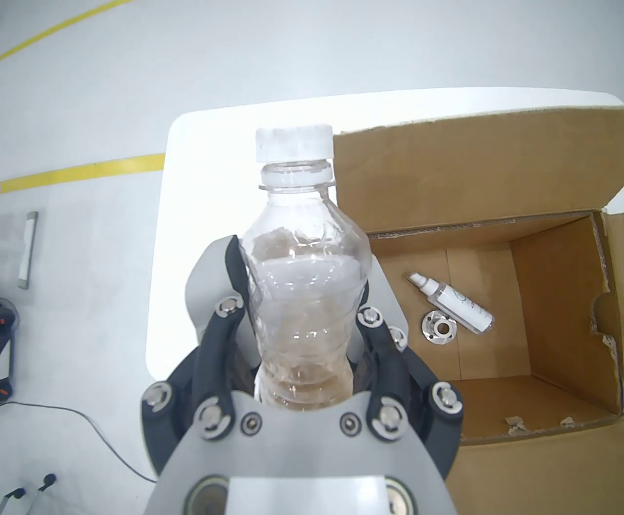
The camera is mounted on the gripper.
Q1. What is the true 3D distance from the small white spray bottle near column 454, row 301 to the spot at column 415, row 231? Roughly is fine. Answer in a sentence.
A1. The straight-line distance between the small white spray bottle near column 454, row 301 and the spot at column 415, row 231 is 0.17 meters.

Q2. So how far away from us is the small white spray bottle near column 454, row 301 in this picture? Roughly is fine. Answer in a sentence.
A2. In this image, the depth of the small white spray bottle near column 454, row 301 is roughly 0.36 meters.

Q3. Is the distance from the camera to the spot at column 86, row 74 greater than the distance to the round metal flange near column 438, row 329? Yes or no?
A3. Yes

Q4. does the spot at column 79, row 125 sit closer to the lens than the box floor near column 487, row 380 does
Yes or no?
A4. No

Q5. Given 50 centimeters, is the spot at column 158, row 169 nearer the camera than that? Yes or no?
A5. No

